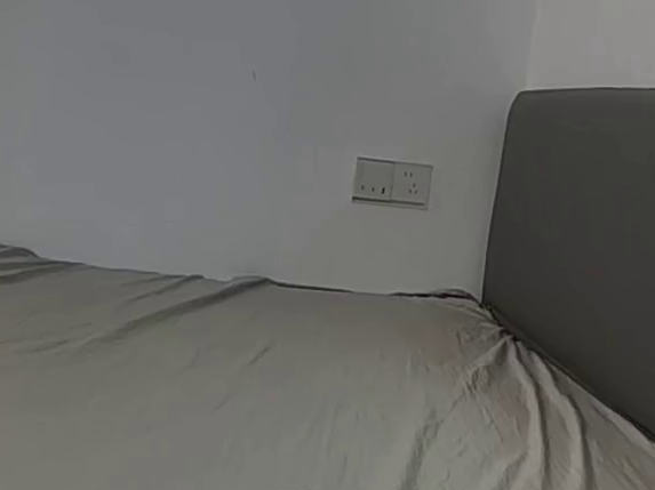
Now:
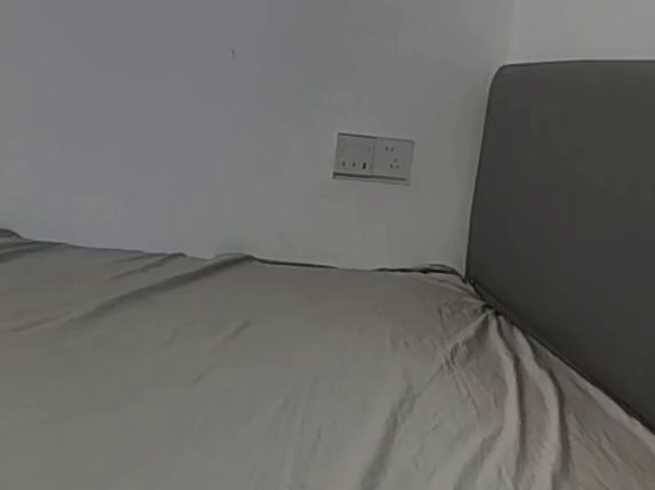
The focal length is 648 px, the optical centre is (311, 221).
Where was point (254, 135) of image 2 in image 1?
[273, 158]
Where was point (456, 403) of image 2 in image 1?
[480, 429]
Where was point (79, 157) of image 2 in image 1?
[98, 177]
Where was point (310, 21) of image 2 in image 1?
[331, 45]
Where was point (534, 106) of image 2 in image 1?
[554, 133]
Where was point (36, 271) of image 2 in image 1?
[54, 291]
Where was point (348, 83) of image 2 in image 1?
[367, 108]
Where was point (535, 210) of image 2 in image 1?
[555, 236]
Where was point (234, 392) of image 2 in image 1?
[259, 416]
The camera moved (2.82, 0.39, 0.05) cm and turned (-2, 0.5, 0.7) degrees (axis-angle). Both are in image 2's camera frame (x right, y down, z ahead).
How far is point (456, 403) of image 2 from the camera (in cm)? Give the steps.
In image 1: (480, 429)
Lens distortion: too large to triangulate
Depth: about 84.8 cm
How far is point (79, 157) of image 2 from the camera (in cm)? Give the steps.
In image 1: (98, 177)
Lens distortion: too large to triangulate
Depth: about 136.2 cm
